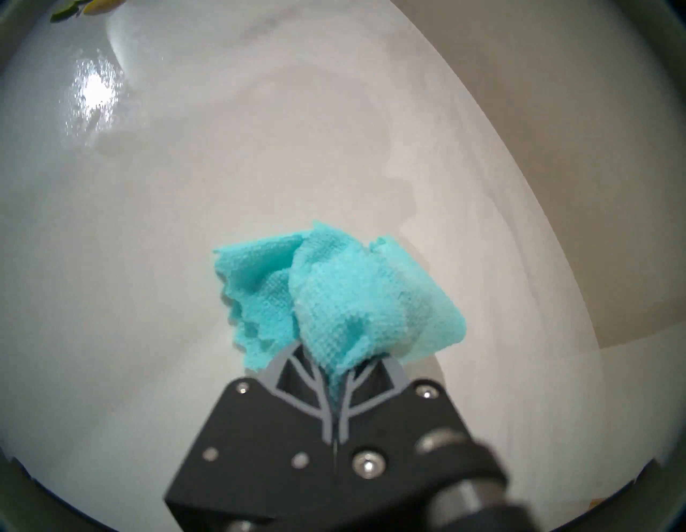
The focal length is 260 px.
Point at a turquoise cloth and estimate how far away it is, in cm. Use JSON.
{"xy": [355, 302], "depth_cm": 8.7}
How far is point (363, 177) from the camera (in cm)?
21.0
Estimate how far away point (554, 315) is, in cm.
38.8
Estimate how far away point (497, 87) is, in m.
0.633
